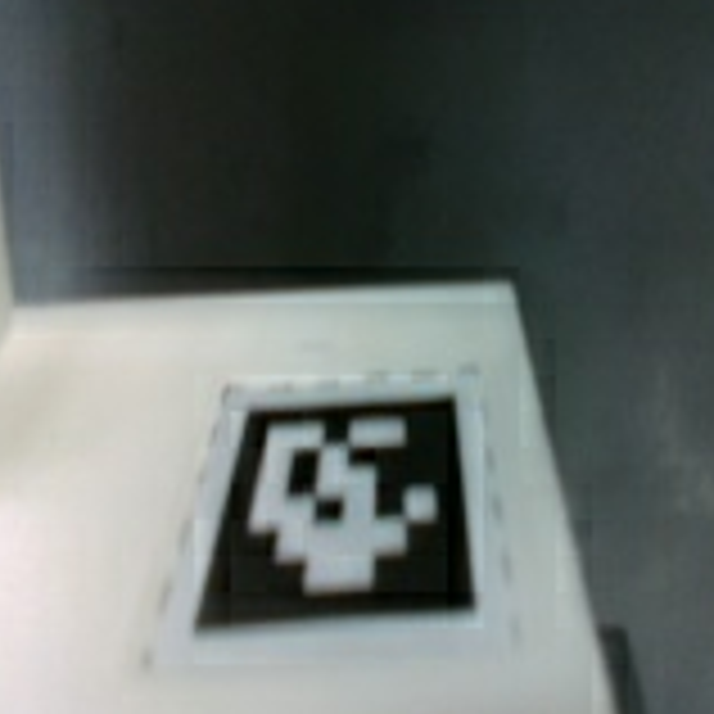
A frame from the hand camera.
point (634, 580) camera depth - 150 mm
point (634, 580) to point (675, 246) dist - 42 mm
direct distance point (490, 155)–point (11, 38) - 89 mm
